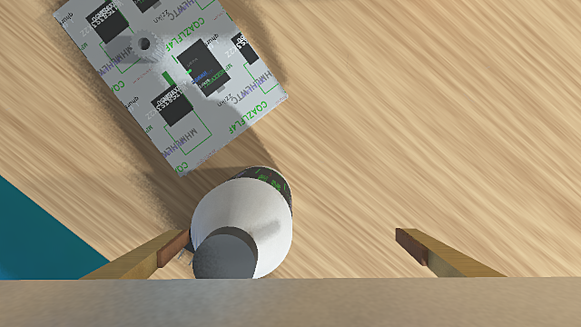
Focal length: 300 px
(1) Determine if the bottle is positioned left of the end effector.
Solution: Yes.
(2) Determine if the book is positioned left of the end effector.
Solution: Yes.
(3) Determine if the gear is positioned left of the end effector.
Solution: Yes.
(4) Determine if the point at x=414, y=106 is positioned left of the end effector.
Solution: No.
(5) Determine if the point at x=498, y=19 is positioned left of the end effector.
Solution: No.
